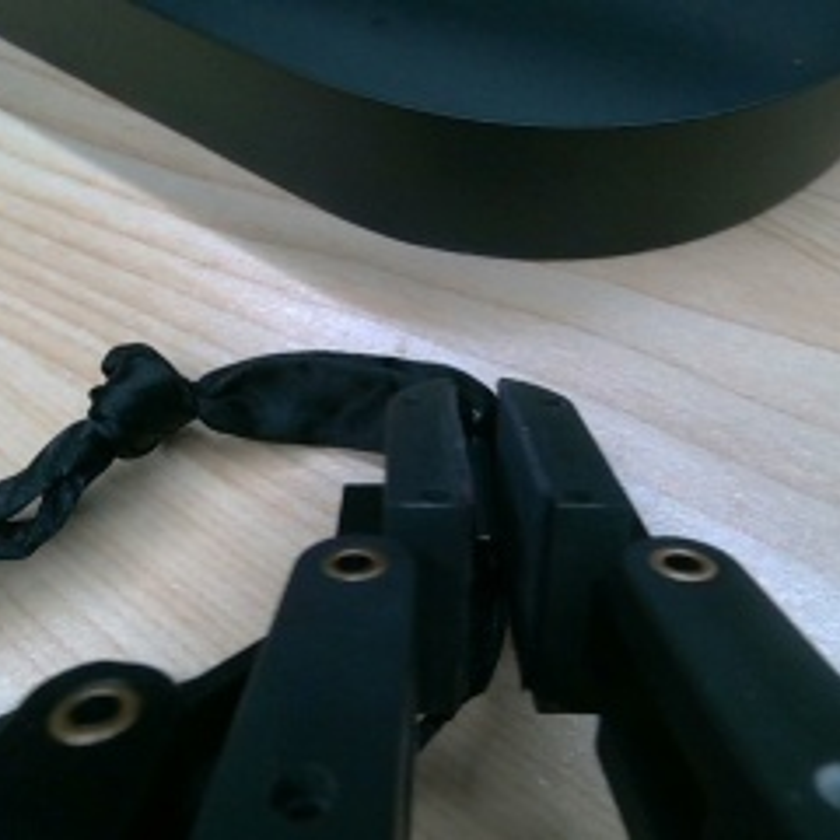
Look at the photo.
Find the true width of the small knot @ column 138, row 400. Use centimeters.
1.2cm
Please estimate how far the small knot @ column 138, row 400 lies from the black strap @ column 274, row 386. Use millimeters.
17mm
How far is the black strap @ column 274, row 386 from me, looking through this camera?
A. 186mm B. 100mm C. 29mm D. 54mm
B
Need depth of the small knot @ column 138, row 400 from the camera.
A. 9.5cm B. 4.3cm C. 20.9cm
A
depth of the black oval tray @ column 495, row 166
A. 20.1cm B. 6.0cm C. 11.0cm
C
